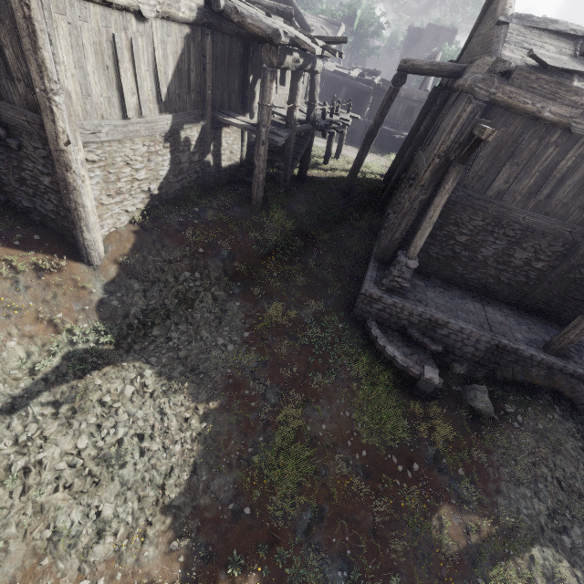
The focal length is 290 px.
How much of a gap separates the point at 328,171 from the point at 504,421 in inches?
564

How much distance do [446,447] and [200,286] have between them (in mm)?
7939

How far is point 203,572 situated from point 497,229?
11168 millimetres

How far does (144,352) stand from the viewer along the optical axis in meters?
7.45

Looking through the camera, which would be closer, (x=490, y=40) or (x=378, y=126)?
(x=490, y=40)

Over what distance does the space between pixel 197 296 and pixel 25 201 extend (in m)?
4.69

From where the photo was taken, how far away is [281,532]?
5645mm

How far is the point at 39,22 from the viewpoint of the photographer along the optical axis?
4.95 metres

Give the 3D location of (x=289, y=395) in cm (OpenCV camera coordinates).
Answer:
(-6, 265, 748)

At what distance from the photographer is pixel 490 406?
7887 mm

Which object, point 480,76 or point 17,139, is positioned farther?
point 480,76

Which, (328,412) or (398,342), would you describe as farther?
(398,342)

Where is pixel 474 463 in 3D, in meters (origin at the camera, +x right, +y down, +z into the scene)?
(4.53, 4.23, 7.22)

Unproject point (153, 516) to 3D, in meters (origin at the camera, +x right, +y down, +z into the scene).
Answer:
(-2.57, 4.16, 5.42)

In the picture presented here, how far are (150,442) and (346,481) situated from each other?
4.31 metres

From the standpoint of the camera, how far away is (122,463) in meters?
5.86

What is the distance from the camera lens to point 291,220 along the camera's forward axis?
1177cm

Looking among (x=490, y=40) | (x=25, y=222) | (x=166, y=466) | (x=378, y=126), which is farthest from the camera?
(x=378, y=126)

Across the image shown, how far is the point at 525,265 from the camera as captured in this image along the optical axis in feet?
30.8

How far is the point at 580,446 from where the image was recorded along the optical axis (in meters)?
7.98

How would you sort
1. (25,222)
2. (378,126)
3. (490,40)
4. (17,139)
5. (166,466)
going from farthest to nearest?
1. (378,126)
2. (490,40)
3. (25,222)
4. (17,139)
5. (166,466)

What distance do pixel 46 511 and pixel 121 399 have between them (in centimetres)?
212

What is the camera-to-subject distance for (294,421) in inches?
274
